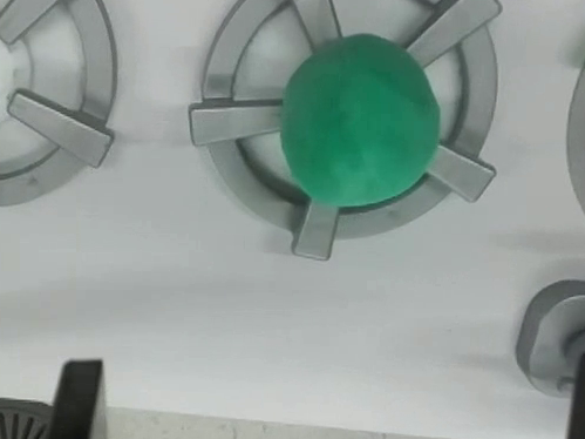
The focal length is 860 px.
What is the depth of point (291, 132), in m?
0.361
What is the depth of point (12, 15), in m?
0.396
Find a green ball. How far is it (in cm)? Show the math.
Position in the image: (358, 98)
Endpoints: (331, 43), (386, 200)
Apparent size = √((386 - 331)² + (200 - 43)²) = 166 px
Real size ≈ 6.9 cm
Distance = focal length · real size / apparent size = 860 · 6.9 / 166 = 35.7 cm
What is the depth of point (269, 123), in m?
0.402
